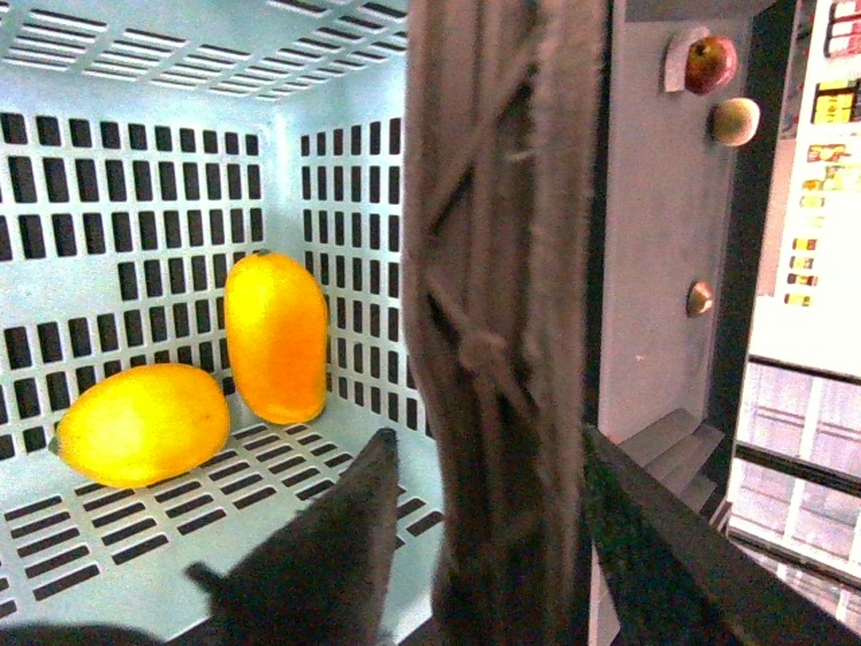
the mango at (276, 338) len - 4 in.
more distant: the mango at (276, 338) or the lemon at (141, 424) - The mango.
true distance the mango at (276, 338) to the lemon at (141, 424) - 3 in.
